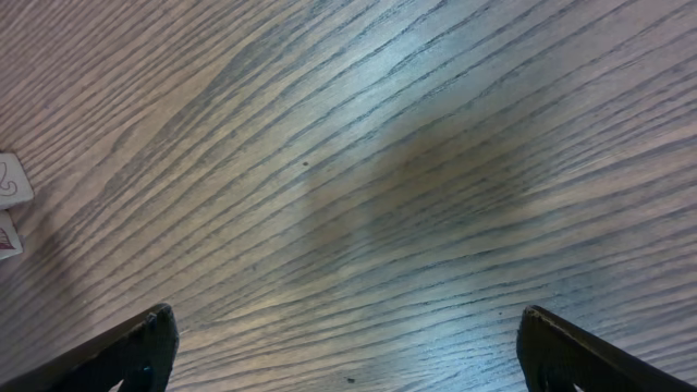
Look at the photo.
Looking through the camera, the block seen at (17, 191) is about twenty-one centimetres away.
With respect to the fingers, the block seen at (17, 191) is located on the left.
